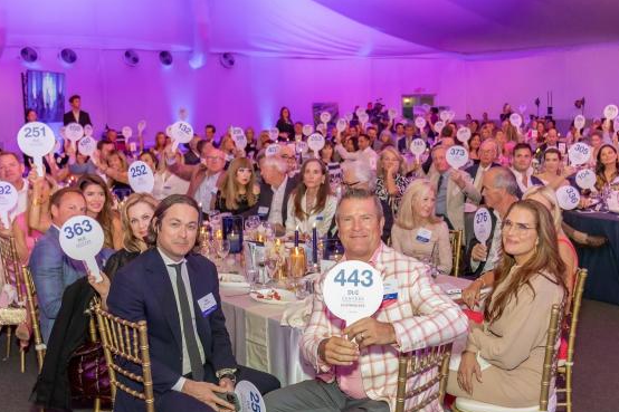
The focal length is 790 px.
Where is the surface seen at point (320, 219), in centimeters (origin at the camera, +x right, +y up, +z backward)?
(8, -10, -594)

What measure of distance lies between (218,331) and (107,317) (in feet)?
1.62

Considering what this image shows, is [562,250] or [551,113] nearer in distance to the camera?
[562,250]

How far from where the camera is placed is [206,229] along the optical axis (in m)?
5.25

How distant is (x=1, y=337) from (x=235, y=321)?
9.94 ft

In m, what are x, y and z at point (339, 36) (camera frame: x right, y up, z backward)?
(0.86, 4.79, -22.64)

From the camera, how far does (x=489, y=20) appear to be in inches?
788

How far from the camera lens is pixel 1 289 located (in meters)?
5.69

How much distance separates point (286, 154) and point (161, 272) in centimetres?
658

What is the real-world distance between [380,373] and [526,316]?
2.11 feet

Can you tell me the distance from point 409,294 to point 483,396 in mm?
606

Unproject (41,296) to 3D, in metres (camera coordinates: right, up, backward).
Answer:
(-1.45, -0.50, -4.46)

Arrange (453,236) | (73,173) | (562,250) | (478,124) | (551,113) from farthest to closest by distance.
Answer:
(551,113), (478,124), (73,173), (453,236), (562,250)

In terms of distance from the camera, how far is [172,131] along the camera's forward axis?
8639 millimetres

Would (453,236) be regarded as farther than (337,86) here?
No

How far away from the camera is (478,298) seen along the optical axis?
378 centimetres

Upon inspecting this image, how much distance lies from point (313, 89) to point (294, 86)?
0.64m

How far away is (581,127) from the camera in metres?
14.3

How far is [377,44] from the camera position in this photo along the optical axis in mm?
23136

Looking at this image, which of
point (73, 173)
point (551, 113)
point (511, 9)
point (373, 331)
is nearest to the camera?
point (373, 331)

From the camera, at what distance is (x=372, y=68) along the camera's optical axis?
24732 mm

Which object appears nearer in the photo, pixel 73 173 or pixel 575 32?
pixel 73 173

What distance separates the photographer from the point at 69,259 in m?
4.57
